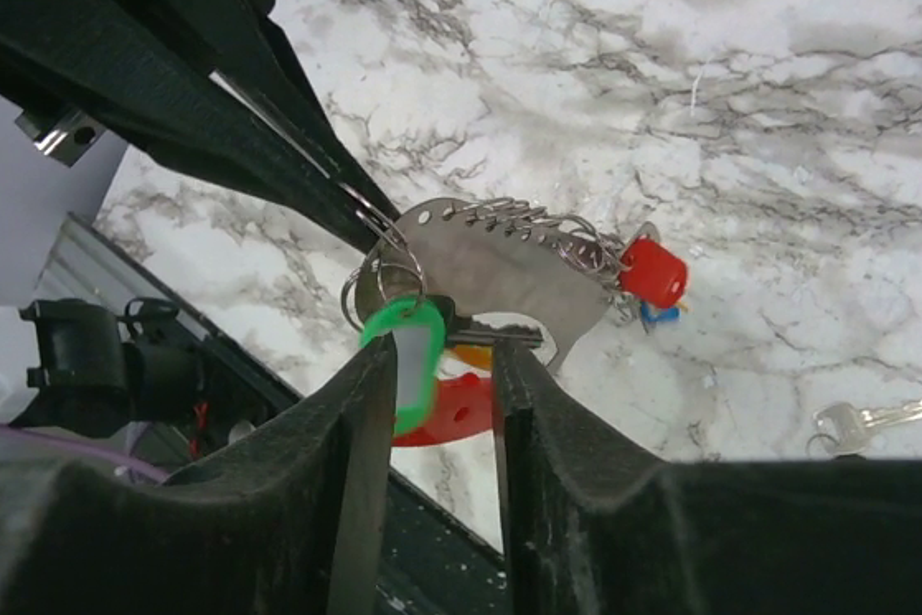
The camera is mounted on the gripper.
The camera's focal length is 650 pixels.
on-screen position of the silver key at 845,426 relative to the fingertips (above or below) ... Below.
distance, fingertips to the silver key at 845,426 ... 26.0 cm.
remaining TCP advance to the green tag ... 1.8 cm.
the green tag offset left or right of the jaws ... Left 0.9 cm.
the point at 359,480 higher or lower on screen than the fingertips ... Lower.
